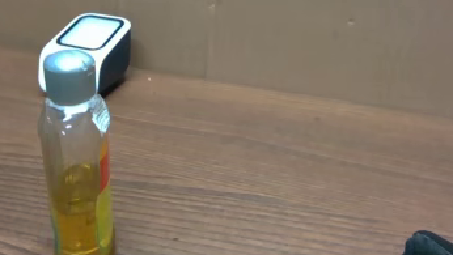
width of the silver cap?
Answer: 0.03 metres
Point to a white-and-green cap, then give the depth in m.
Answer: I can't find the white-and-green cap in this picture.
